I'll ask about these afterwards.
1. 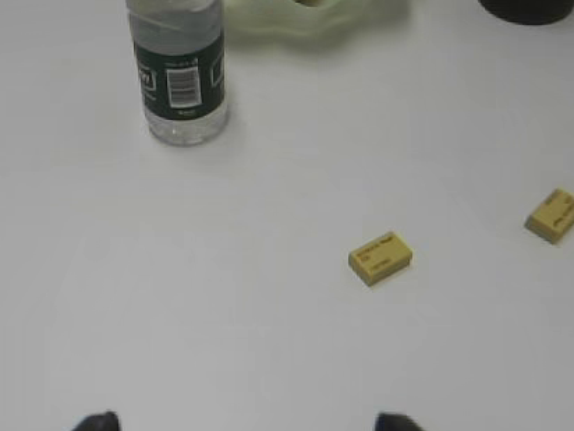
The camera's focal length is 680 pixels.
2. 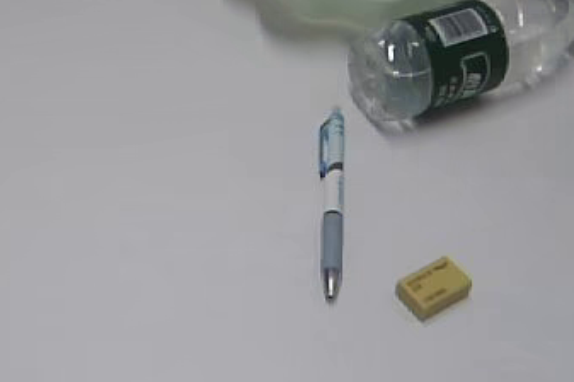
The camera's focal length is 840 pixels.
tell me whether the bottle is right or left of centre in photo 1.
left
